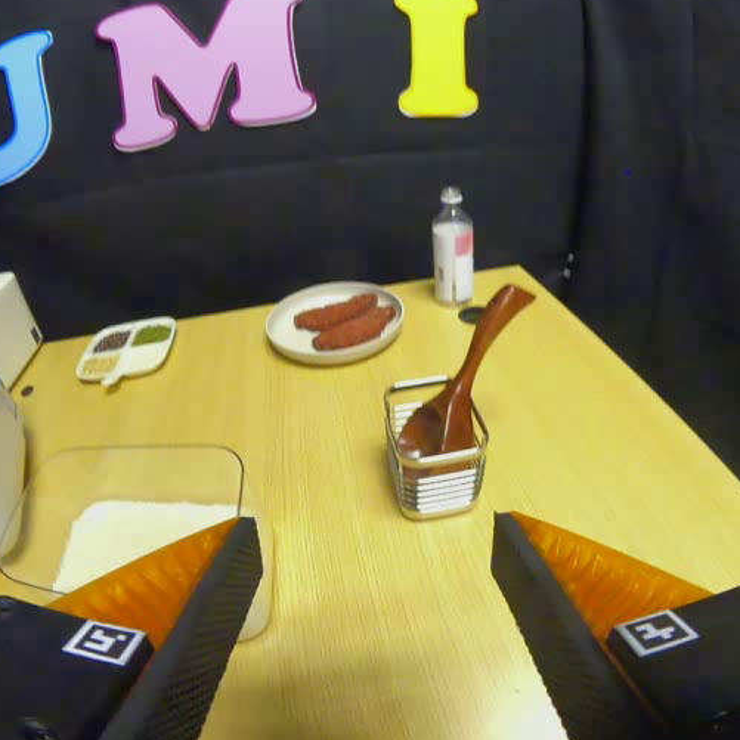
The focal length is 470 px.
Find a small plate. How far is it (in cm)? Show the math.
Pixel: (291, 340)
Endpoints: (266, 322), (402, 322)
Span in pixels = 402 - 266 = 136 px
Real span ≈ 20.9 cm
Distance from the camera = focal length · real span / span in pixels = 470 · 20.9 / 136 = 72.2 cm
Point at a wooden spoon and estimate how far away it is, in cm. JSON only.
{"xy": [436, 432], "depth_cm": 38.2}
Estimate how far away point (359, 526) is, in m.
0.39
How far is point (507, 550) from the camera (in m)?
0.12
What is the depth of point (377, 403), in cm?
54.9
